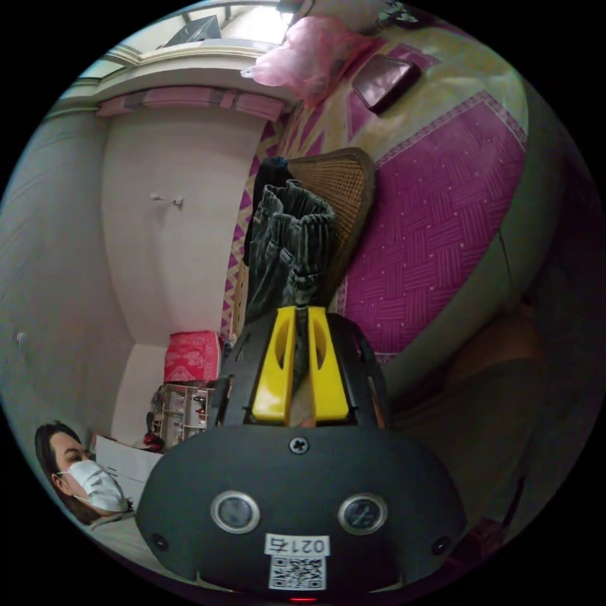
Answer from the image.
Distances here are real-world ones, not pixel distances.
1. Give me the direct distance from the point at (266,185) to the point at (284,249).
33.1 centimeters.
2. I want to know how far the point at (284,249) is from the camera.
34.8 centimeters.
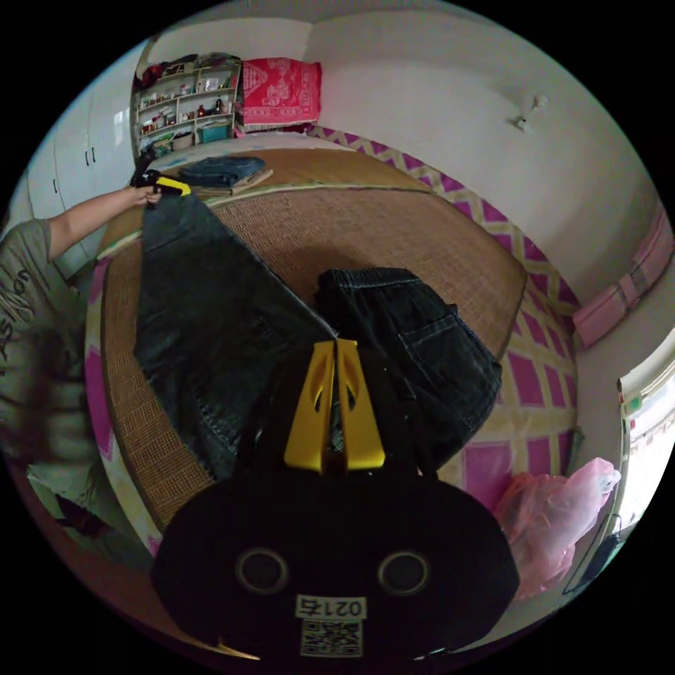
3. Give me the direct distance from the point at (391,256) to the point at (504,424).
62.5 centimeters.
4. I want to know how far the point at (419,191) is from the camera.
118.5 centimeters.
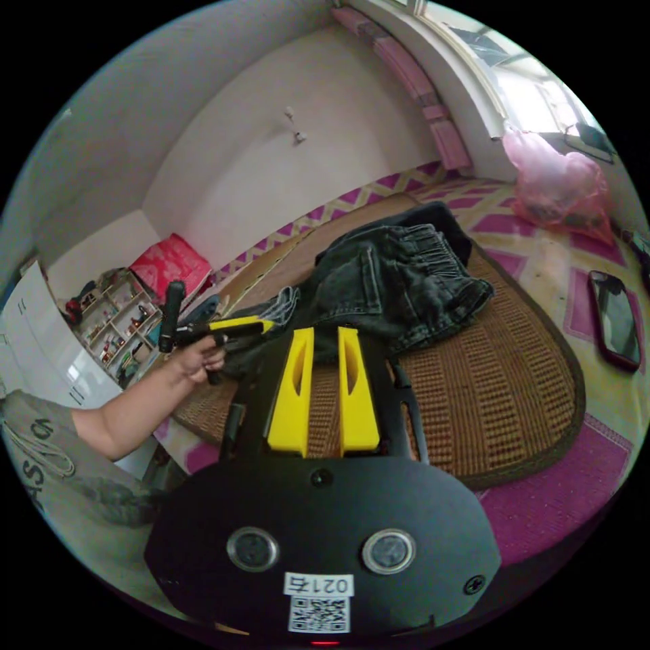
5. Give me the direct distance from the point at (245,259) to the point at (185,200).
146.6 centimeters.
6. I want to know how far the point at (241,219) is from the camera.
226.3 centimeters.
